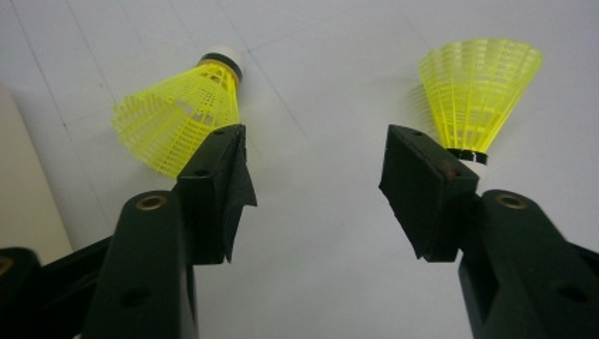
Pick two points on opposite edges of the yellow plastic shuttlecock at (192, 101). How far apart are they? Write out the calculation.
Physical size ≈ 8.0 cm
Edges: (132, 152), (242, 59)
Apparent size = √((242 − 132)² + (152 − 59)²) = 144 px
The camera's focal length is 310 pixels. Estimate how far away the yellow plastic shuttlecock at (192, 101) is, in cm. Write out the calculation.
Distance = focal length × physical size ÷ apparent size = 310 × 8.0 ÷ 144 = 17.2 cm
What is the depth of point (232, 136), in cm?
10.2
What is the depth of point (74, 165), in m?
0.171
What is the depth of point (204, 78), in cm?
15.3
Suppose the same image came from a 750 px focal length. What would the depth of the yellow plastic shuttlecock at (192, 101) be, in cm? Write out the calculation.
Distance = focal length × physical size ÷ apparent size = 750 × 8.0 ÷ 144 = 41.7 cm
